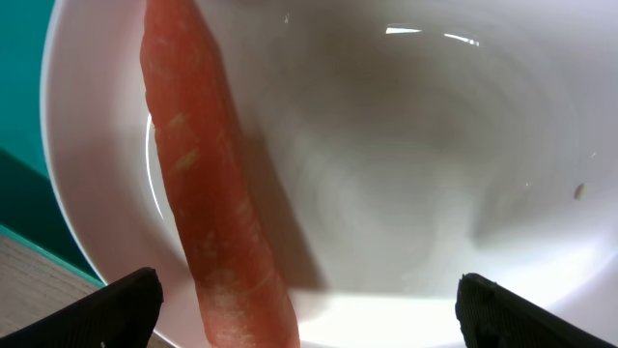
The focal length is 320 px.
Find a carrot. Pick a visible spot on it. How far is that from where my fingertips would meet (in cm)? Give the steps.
Where the fingertips would meet: pixel (306, 286), depth: about 9.5 cm
Carrot: pixel (245, 304), depth: about 9.4 cm
Ahead = object depth - fingertip depth = 9.4 - 9.5 = -0.1 cm
Right of the fingertips: about -1.8 cm
Down from the fingertips: about 0.6 cm
Straight-line distance = sqrt(ahead^2 + right^2 + down^2) = sqrt((-0.1)^2 + (-1.8)^2 + 0.6^2) = 1.9 cm
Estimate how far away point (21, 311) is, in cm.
15.3
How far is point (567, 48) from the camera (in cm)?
7.6
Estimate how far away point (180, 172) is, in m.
0.08
